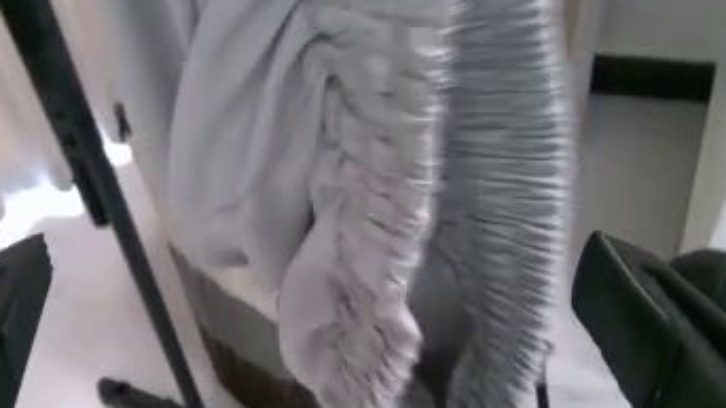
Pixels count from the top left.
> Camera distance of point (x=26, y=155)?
141.5cm.
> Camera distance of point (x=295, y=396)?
95.0cm.
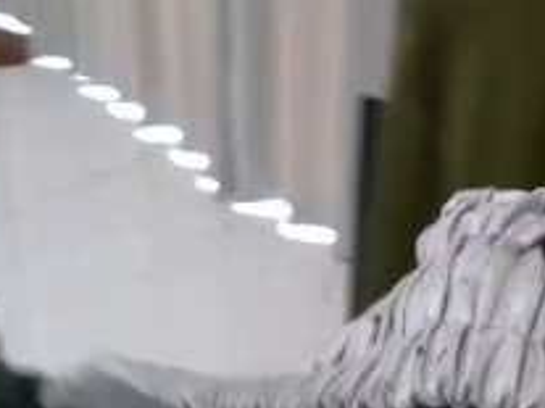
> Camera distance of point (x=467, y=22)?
49.4cm.
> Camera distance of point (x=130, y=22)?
239.0cm.
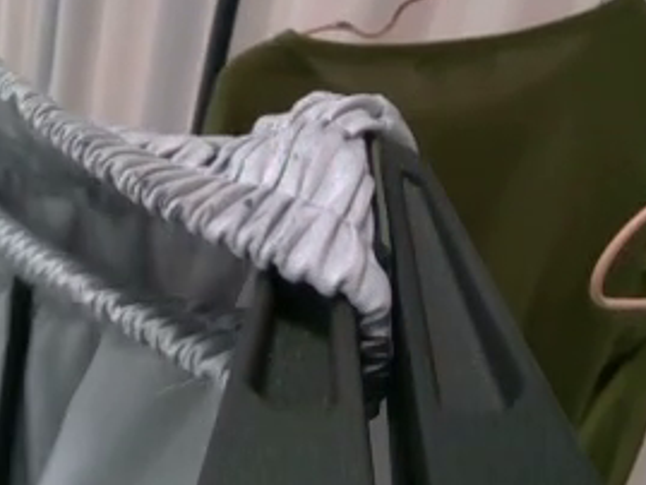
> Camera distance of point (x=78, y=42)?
188.8cm.
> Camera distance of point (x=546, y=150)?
59.2cm.
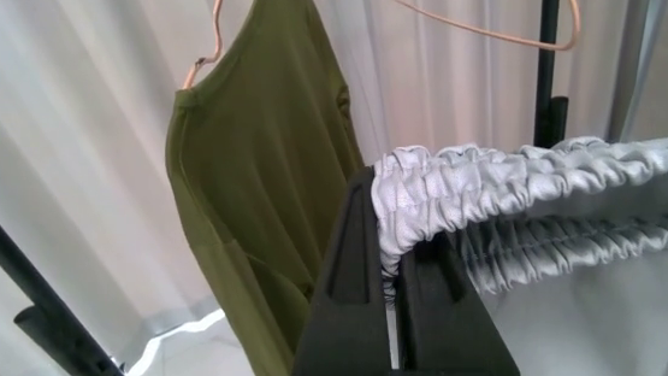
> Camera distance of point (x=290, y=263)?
40.6cm.
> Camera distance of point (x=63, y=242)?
104.3cm.
